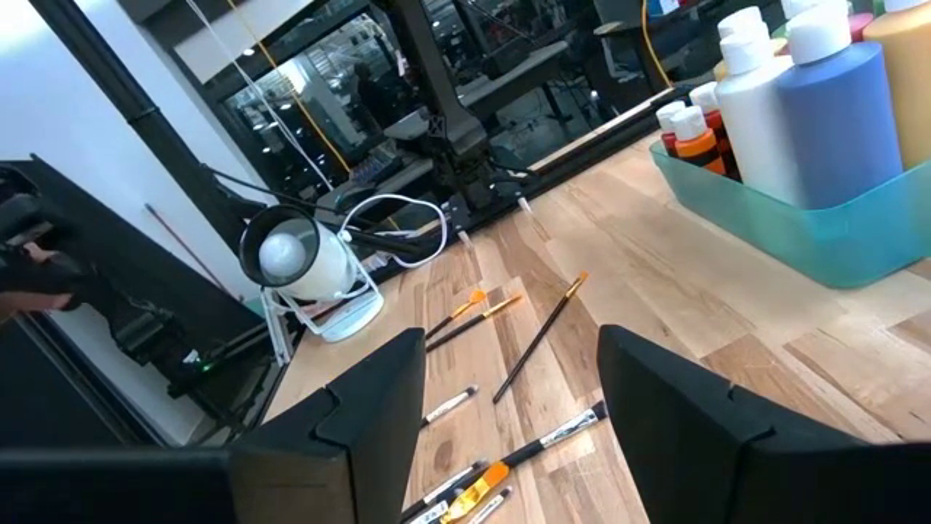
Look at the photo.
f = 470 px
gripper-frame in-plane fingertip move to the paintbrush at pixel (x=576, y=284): 8.9 cm to the right / 13.1 cm down
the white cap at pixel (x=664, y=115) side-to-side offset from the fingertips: 17.2 cm to the right
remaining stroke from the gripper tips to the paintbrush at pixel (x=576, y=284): 33.8 cm
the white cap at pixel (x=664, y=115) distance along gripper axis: 38.3 cm
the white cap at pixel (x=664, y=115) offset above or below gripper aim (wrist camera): 2.8 cm up
